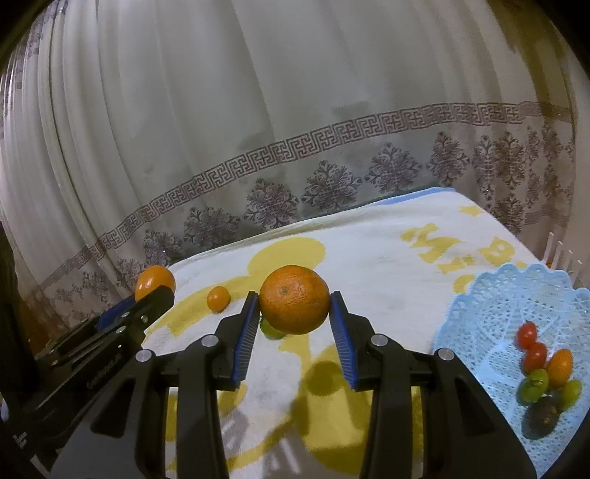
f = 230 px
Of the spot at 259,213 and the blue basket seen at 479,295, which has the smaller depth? blue basket seen at 479,295
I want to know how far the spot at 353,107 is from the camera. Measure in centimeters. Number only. 41.3
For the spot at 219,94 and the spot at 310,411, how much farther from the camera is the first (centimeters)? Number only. 22.4
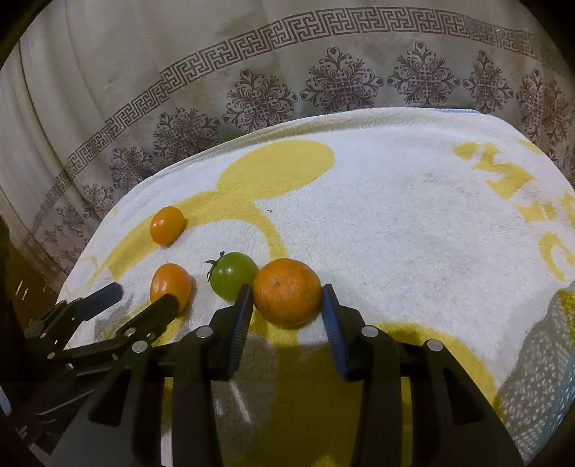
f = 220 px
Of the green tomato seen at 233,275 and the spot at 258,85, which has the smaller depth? green tomato seen at 233,275
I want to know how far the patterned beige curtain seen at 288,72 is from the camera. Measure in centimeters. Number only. 29.8
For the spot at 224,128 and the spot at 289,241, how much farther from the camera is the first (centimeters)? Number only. 21.0
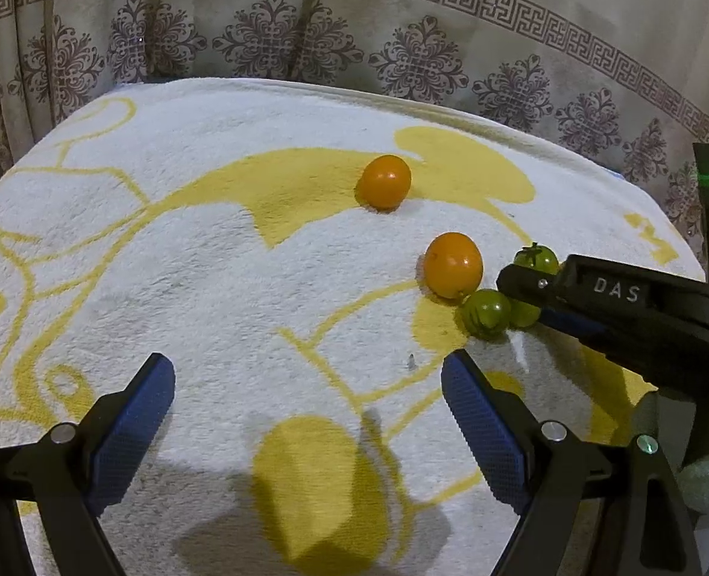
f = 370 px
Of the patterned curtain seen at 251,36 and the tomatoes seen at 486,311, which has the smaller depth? tomatoes
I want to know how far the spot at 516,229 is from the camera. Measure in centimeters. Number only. 28.6
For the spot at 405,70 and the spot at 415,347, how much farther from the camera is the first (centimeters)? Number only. 23.4
